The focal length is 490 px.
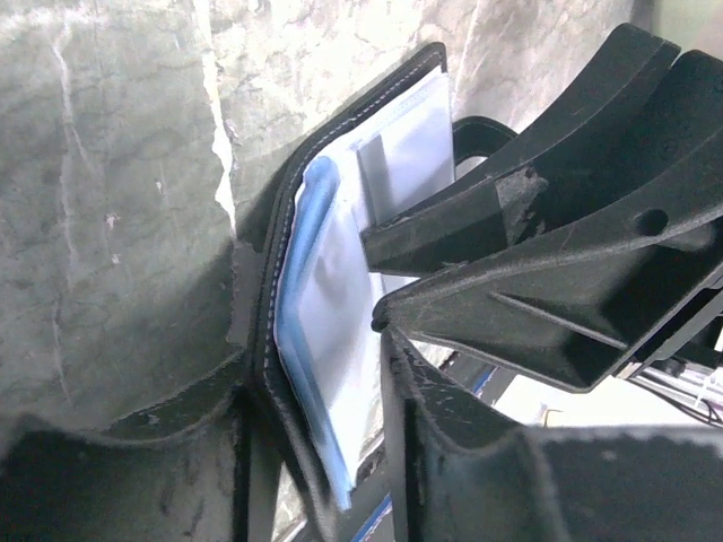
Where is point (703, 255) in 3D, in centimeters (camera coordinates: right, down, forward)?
(9.6, -0.4, 13.7)

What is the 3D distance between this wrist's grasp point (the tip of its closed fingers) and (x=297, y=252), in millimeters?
27

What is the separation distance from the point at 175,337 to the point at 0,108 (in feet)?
0.22

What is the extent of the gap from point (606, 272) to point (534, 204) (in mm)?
36

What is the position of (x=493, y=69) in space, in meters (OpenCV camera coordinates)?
(0.063, -0.096, 0.233)

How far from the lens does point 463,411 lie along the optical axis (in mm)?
82

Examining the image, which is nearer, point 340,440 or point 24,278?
point 24,278

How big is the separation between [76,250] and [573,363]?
15.3 centimetres

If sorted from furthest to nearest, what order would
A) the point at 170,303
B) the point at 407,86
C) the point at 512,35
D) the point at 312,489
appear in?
1. the point at 512,35
2. the point at 407,86
3. the point at 312,489
4. the point at 170,303

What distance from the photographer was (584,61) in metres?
0.35

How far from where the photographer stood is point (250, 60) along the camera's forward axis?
12.0cm

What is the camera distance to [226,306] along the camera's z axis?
141 mm

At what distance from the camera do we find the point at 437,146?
0.20 m

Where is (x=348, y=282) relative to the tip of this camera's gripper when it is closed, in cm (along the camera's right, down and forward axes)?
(0.4, -1.4, 1.3)

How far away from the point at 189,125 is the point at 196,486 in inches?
3.14

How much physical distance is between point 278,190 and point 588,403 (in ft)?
3.60

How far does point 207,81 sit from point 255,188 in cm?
3.1

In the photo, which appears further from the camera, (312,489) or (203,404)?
(312,489)

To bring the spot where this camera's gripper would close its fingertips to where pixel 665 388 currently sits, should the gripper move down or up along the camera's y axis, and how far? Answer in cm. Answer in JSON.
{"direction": "down", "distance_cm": 16.0}

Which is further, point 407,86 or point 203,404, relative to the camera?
point 407,86

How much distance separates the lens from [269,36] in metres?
0.12

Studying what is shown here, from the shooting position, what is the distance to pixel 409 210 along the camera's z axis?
179 millimetres

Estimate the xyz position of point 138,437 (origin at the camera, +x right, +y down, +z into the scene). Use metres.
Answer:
(-0.031, 0.023, 0.066)

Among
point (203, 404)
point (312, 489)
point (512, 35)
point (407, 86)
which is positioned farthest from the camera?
point (512, 35)

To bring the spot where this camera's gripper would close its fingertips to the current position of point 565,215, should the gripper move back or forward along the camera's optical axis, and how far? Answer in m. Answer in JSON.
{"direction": "forward", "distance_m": 0.033}

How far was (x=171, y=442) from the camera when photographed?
63 millimetres

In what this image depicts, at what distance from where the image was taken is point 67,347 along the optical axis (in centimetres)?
10.5
